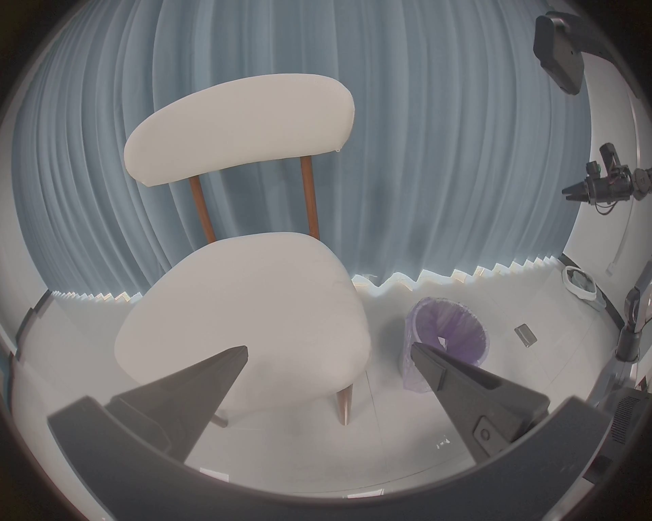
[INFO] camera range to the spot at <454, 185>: 0.645 m
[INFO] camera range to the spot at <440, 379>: 0.064 m
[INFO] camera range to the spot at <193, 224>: 0.545 m
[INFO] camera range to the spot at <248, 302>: 0.250 m
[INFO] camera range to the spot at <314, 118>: 0.267 m
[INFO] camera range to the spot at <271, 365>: 0.177 m
